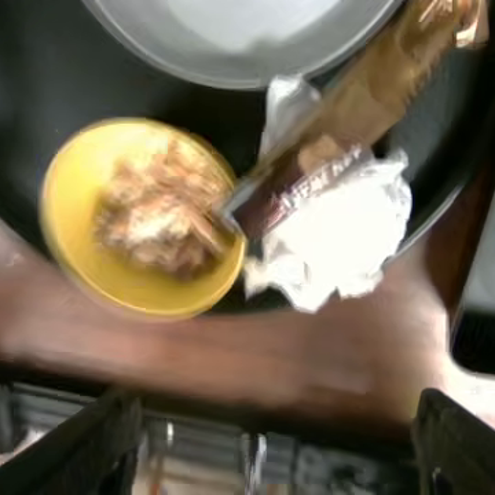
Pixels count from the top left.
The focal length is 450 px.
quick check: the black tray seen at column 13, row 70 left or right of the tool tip left
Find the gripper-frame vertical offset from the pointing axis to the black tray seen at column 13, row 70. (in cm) 6cm up
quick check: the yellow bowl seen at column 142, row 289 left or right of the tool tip left
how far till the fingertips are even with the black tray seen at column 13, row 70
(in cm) 22cm
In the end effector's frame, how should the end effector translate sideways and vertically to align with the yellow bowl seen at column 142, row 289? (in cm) 9cm left / 7cm down
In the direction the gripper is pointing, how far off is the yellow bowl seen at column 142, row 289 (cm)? 18cm
